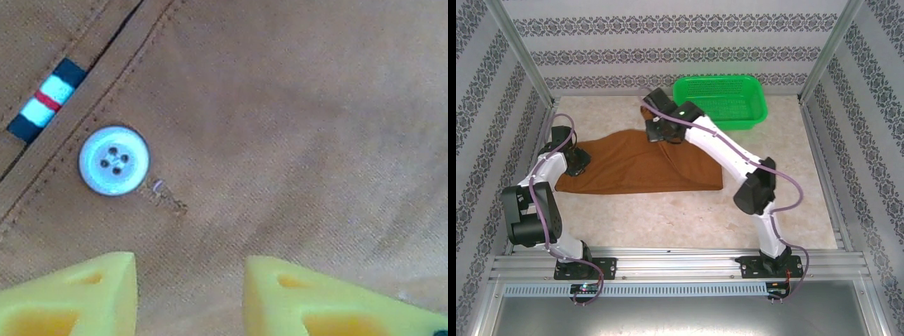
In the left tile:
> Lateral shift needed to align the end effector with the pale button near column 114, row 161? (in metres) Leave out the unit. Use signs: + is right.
-0.023
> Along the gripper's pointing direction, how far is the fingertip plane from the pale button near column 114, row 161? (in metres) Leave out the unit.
0.055
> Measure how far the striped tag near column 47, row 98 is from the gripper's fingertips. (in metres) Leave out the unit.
0.072
